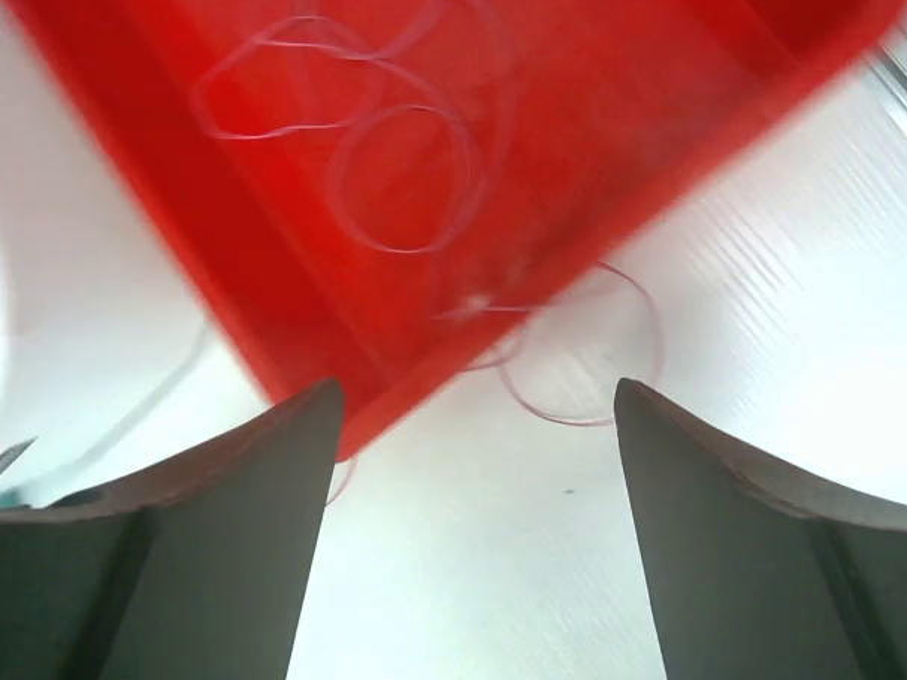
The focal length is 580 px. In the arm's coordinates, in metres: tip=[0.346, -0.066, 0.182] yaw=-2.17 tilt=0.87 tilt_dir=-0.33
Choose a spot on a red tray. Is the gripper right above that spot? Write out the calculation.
Red tray: at (619, 75)
Spot straight below the gripper: (571, 348)
Offset right in the image: about 0.023 m
Offset up in the image: about 0.132 m
Image right, in the arm's axes = (cos(yaw), sin(yaw)) = (cos(-2.17), sin(-2.17)) = (-0.564, -0.826)
Image up, in the arm's axes = (-sin(yaw), cos(yaw)) = (0.826, -0.564)
Move = offset right * image right + offset up * image up = 0.023 * (-0.564, -0.826) + 0.132 * (0.826, -0.564) = (0.096, -0.093) m
Goal = tip + move = (0.346, -0.066) + (0.096, -0.093) = (0.442, -0.159) m
Length of the move = sqrt(0.096^2 + (-0.093)^2) = 0.134 m
Lined up (within 0.02 m)? 0.134 >= 0.02, so no
